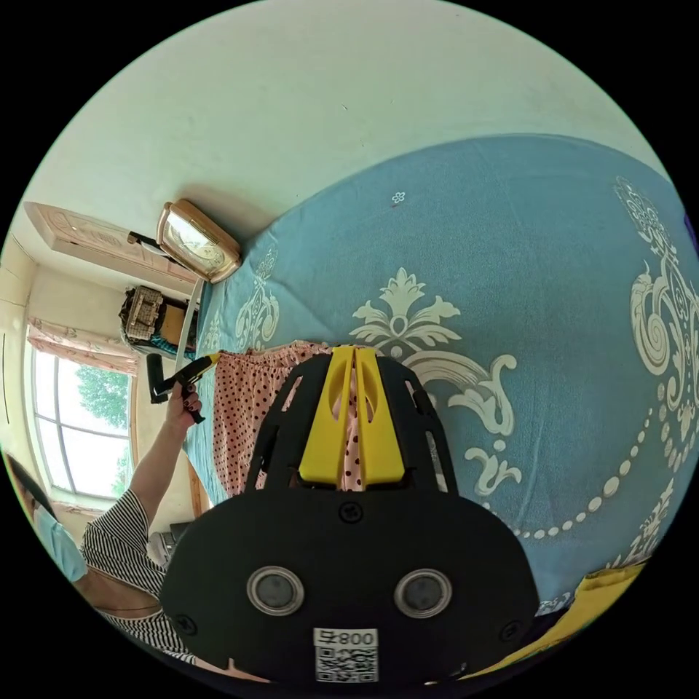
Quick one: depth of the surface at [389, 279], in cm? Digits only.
23.4

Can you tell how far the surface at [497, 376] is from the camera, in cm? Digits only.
15.1

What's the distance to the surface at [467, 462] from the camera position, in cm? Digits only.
15.3

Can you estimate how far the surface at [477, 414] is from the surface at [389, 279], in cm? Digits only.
17.6

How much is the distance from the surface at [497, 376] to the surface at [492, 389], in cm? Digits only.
1.2

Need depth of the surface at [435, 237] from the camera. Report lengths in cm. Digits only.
20.4

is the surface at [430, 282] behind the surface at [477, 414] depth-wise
Yep.

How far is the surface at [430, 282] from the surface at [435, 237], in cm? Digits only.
6.1

